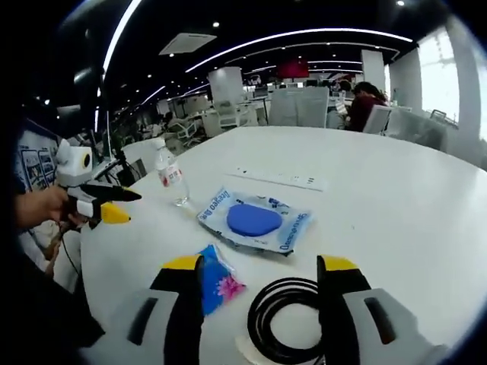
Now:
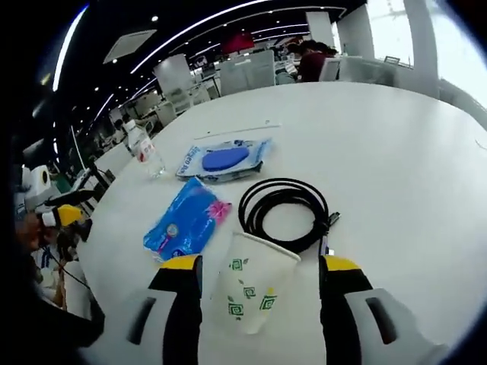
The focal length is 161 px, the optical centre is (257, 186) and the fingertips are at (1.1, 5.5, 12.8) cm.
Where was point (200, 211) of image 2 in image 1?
[210, 283]
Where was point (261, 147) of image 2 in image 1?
[297, 223]
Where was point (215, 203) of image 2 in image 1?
[229, 279]
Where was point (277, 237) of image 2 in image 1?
[283, 341]
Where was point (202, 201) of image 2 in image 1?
[215, 273]
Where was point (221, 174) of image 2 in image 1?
[244, 245]
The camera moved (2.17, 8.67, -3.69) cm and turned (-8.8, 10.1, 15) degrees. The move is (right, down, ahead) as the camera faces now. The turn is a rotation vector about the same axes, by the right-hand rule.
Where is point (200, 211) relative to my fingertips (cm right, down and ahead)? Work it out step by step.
Same point in image 1: (210, 283)
Lens distortion: too large to triangulate
Depth ~ 22.9 cm
Right of the camera ~ -8.6 cm
Down from the camera ~ 3.8 cm
From the fingertips = (right, down, depth) - fingertips = (-8.6, 3.8, 22.9) - (1.1, 5.5, 12.8) = (-9.7, -1.7, 10.1) cm
Would closing now pinch that exact spot? no
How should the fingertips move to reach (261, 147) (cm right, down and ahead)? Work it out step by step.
Same point in image 1: (297, 223)
Lens distortion: small
Corrected for the turn = (297, 223) rotated by (8.8, -10.1, -15) degrees = (272, 190)
Parallax in y = 190 - 147 = 43 px
Pixels from centre = 190 - 186 = 4 px
Depth = (focal length * move down - pixels from centre * move ahead) / parallax = (161 * 8.67 - 4 * (-3.69)) / 43 = (1395.87 - (-14.76)) / 43 = 1410.63 / 43 = 32.8 cm
Right of the camera ~ 0.7 cm
Down from the camera ~ -8.1 cm
From the fingertips = (right, down, depth) - fingertips = (0.7, -8.1, 32.8) - (1.1, 5.5, 12.8) = (-0.4, -13.6, 20.0) cm
Would closing now pinch that exact spot? no
